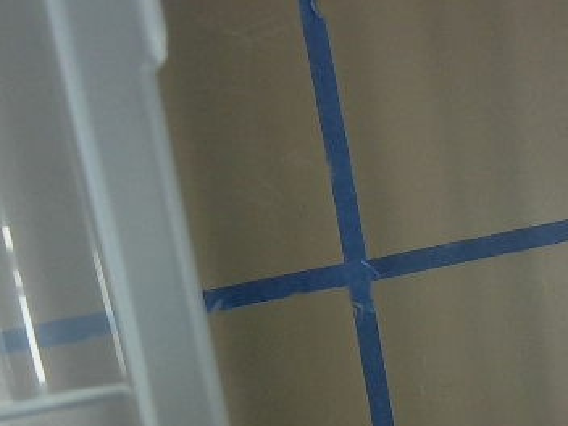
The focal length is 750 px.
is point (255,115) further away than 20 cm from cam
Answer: yes
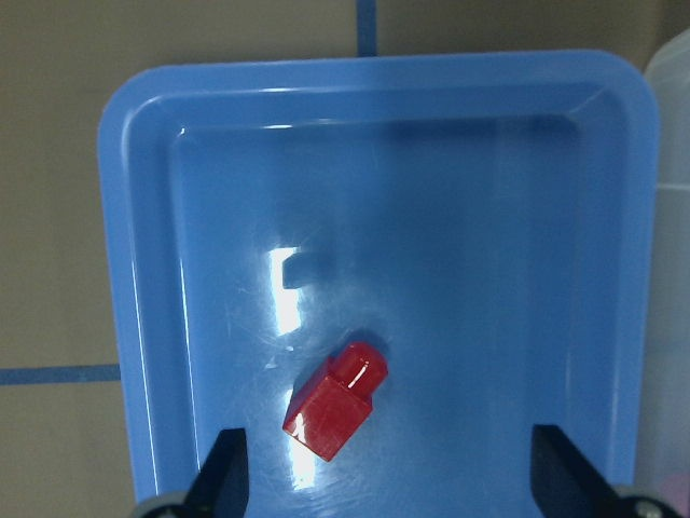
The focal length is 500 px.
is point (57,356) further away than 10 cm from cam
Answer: yes
